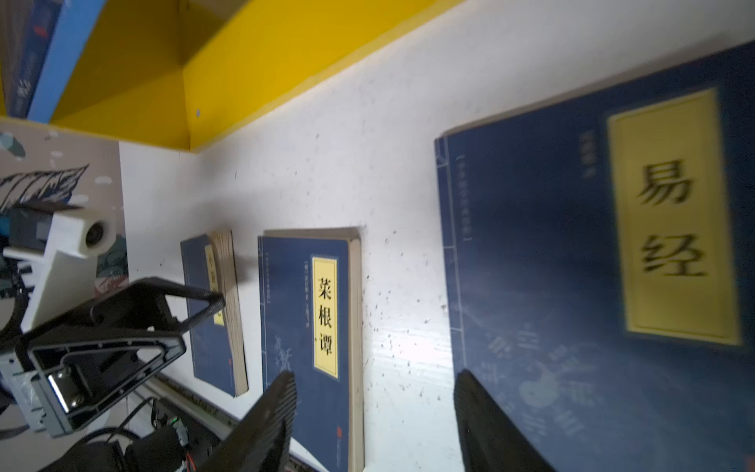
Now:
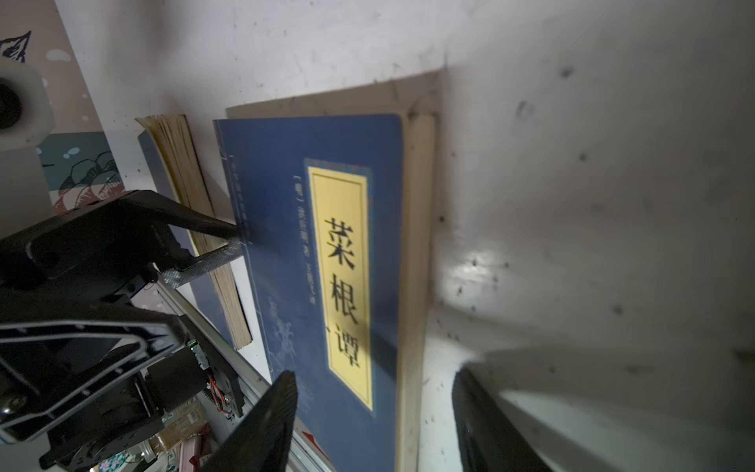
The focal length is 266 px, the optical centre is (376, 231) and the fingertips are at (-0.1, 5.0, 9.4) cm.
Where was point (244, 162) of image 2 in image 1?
[275, 256]
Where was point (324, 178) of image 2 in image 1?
[319, 261]
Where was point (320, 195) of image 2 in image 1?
[316, 268]
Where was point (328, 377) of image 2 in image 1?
[312, 373]
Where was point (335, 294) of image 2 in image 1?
[320, 316]
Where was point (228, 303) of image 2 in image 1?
[236, 356]
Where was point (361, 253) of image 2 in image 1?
[334, 291]
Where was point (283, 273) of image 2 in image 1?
[289, 315]
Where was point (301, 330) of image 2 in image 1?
[297, 350]
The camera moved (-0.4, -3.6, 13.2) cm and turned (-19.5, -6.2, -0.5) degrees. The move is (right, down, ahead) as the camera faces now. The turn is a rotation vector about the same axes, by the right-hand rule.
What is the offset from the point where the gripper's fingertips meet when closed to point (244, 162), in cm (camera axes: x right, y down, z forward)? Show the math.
Same point in image 1: (275, 256)
Lens distortion: small
With the camera's turn undone = (275, 256) rotated by (19.5, 6.2, 0.5) degrees = (305, 164)
Disparity in x = 305 - 244 = 61 px
Pixels from centre = 305 - 376 = -71 px
Depth = (focal length * move right - pixels from centre * move ahead) / disparity = (266 * (-0.4) - (-71) * 13.2) / 61 = (-106.4 - (-937.2)) / 61 = 830.8 / 61 = 13.6 cm
Right of the camera: about -6.7 cm
Down from the camera: about -3.3 cm
From the fingertips = (right, down, depth) - fingertips = (-6.7, -3.3, 13.6) - (-0.1, 5.0, 9.4) = (-6.6, -8.3, 4.2) cm
Between the fingers? no
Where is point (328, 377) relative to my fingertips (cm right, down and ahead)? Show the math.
Same point in image 1: (312, 373)
Lens distortion: small
With the camera's turn undone = (312, 373) rotated by (19.5, 6.2, 0.5) degrees = (346, 269)
Disparity in y = 269 - 377 = -108 px
Pixels from centre = 269 - 231 = 38 px
Depth = (focal length * move down - pixels from centre * move ahead) / disparity = (266 * (-3.6) - 38 * 13.2) / (-108) = (-957.6 - 501.6) / (-108) = -1459.2 / (-108) = 13.5 cm
Right of the camera: about -2.4 cm
Down from the camera: about 6.9 cm
From the fingertips = (right, down, depth) - fingertips = (-2.4, 6.9, 13.5) - (-0.1, 5.0, 9.4) = (-2.3, 1.9, 4.1) cm
Between the fingers? no
